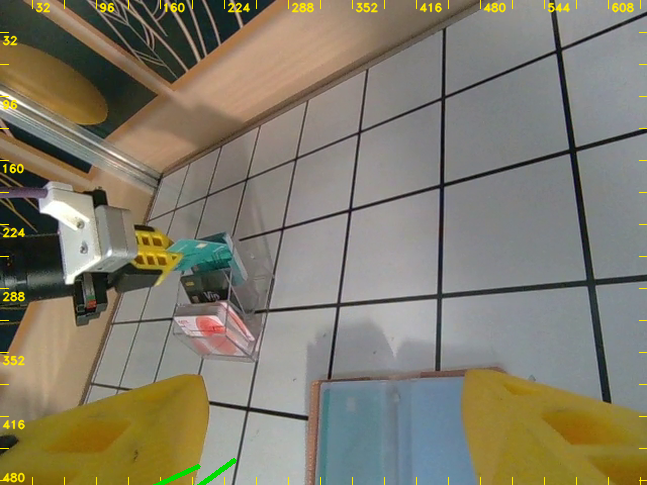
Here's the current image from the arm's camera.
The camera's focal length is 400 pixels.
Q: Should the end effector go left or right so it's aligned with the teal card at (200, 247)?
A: Left.
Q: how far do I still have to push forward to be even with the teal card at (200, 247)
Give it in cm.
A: Around 31.7 centimetres.
